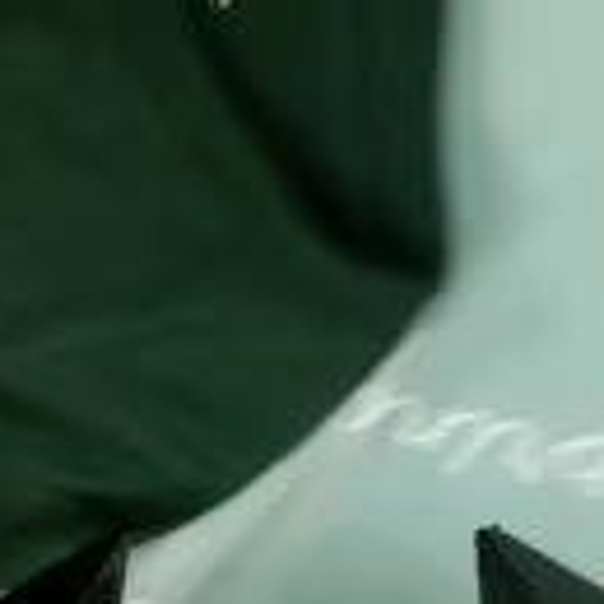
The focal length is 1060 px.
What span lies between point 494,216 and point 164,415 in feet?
0.432

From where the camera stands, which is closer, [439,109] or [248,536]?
[439,109]

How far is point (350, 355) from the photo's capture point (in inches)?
11.09

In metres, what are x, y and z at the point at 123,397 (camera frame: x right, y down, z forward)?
(-0.056, 0.030, 0.333)

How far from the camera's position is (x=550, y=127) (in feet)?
0.760

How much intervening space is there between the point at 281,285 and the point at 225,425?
0.058 metres

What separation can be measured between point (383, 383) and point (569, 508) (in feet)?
0.188

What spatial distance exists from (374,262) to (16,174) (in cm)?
11.6

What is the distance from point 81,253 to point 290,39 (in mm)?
98

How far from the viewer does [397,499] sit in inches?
11.72

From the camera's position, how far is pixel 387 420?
0.286 meters

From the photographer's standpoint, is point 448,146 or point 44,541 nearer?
point 448,146

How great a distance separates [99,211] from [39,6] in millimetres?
57

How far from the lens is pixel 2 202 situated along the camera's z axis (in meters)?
0.320

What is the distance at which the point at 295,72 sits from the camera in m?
0.256

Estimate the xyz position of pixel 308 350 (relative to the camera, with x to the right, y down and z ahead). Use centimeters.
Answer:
(0.2, 1.3, 28.8)

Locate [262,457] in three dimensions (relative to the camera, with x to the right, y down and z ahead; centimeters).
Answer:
(-1.2, 4.7, 31.8)

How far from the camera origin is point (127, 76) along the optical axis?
27.9 cm

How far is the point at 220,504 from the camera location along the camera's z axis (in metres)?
0.337

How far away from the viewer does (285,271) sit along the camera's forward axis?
0.914 ft
